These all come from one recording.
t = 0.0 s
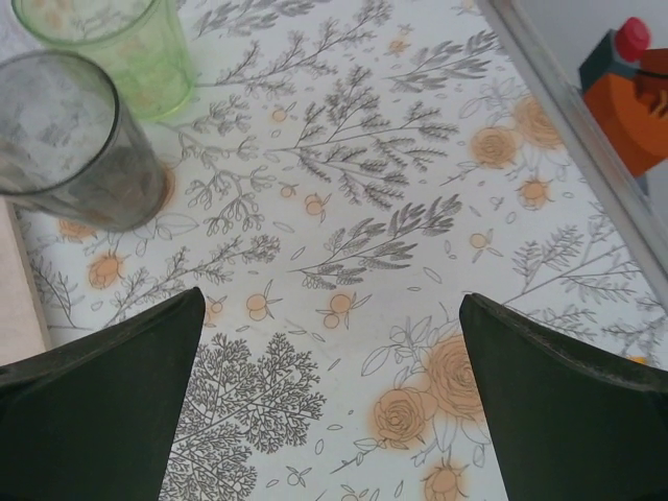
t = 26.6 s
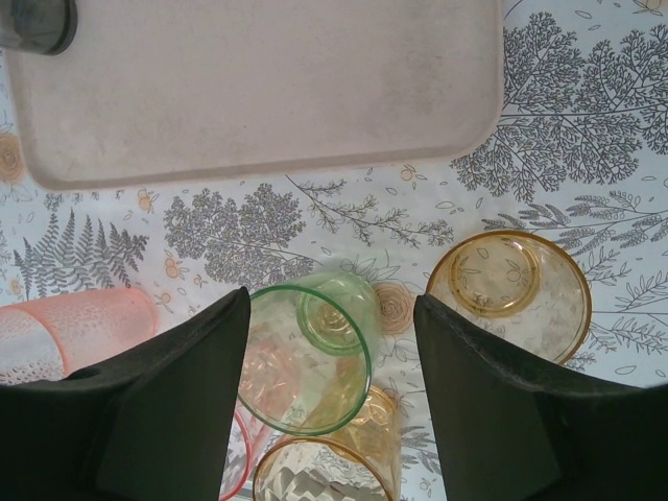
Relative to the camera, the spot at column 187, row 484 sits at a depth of 0.091 m.
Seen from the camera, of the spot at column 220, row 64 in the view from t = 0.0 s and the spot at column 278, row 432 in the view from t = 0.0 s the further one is the spot at column 220, row 64 in the view from t = 0.0 s.
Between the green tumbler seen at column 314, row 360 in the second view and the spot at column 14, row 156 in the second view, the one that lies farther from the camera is the spot at column 14, row 156 in the second view.
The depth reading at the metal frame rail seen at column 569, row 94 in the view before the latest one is 0.297 m.
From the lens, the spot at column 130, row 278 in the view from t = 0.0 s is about 0.238 m away.
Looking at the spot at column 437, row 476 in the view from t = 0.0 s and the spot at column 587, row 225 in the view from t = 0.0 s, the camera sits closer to the spot at column 437, row 476 in the view from t = 0.0 s.
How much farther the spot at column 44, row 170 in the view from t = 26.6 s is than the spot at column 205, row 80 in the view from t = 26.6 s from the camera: 0.058 m.
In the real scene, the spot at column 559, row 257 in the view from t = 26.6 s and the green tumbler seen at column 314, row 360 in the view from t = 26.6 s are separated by 0.179 m, point to point.
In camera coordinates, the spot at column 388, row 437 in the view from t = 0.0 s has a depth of 0.213 m.
